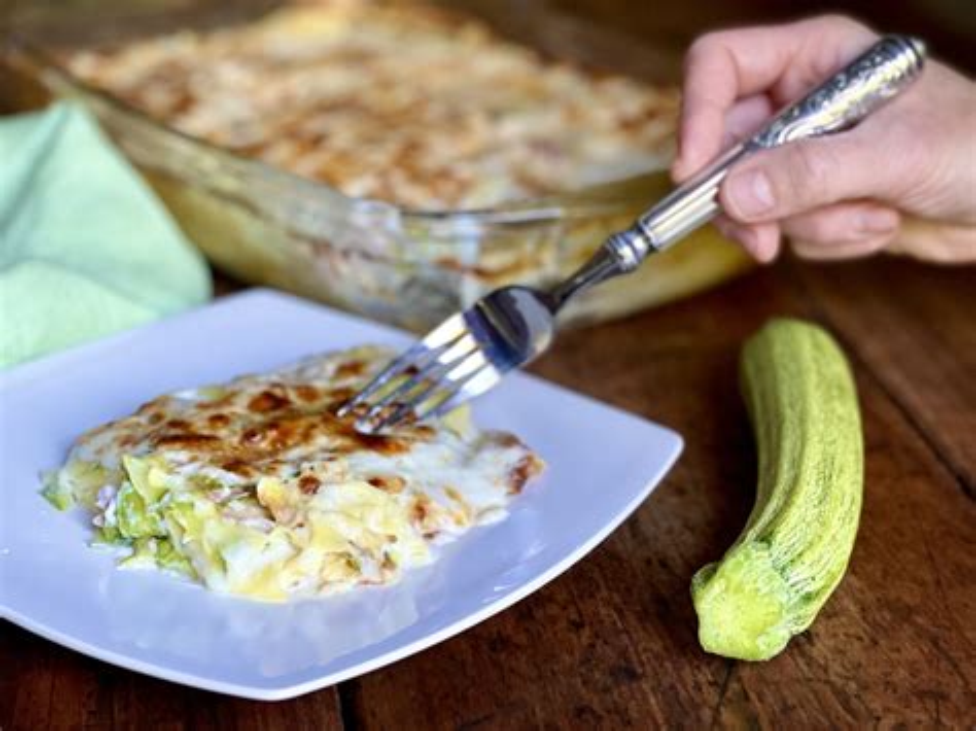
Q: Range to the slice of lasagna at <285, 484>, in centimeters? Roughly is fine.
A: 49 centimeters.
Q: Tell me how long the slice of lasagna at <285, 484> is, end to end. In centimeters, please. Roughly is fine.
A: I'd guess 12 centimeters.
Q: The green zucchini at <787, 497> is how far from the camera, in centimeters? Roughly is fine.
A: Looks like 51 centimeters.
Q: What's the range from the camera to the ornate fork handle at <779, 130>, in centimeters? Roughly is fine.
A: It's roughly 58 centimeters from the lens.
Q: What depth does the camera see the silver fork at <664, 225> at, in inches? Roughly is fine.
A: Close to 23 inches.
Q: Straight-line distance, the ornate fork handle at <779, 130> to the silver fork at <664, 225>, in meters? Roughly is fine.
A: roughly 0.04 meters
